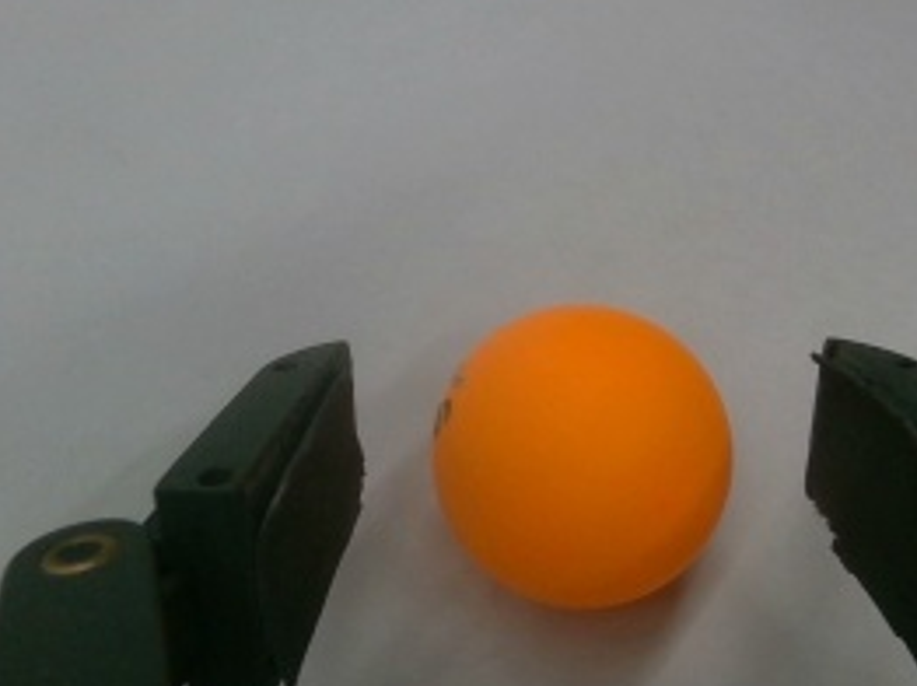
<question>To grasp the orange ball, what opening width is needed? Answer in centimetres. A rough figure will do.</question>
<answer>4</answer>
<question>how far away is the orange ball from the camera in this shot
Answer in centimetres. A rough figure will do.</question>
<answer>9</answer>
